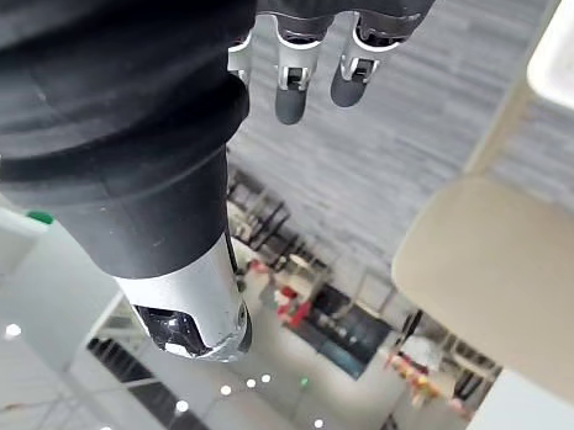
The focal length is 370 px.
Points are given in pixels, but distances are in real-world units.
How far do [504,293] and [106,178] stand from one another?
22.59 inches

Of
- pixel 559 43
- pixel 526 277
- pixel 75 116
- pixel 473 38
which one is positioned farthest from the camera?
pixel 473 38

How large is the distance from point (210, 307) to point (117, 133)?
13.0cm

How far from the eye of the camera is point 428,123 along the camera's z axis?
4.777 ft

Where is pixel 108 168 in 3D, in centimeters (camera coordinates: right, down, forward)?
(-3.0, -0.8, 6.0)

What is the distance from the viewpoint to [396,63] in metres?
1.256

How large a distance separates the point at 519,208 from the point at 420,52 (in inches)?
31.60

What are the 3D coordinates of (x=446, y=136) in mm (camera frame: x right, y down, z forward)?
(584, -295, 1470)

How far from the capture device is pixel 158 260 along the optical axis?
0.132 meters

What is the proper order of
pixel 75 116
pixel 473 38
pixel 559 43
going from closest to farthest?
pixel 75 116 < pixel 559 43 < pixel 473 38

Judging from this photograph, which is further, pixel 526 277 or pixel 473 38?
pixel 473 38

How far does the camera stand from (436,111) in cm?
137.5

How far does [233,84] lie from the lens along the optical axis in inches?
2.69

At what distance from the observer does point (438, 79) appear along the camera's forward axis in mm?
1227

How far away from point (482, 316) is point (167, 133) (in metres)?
0.578

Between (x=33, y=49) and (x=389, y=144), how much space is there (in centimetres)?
179.1

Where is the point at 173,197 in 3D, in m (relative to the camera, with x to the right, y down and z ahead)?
(-0.023, -0.004, 0.074)

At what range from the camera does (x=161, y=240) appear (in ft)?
0.366

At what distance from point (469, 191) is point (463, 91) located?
0.825 m

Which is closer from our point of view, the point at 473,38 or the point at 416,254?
the point at 416,254

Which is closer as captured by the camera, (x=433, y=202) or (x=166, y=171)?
(x=166, y=171)

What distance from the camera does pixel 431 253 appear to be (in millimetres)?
545

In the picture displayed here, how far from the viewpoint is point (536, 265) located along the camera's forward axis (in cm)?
51.7
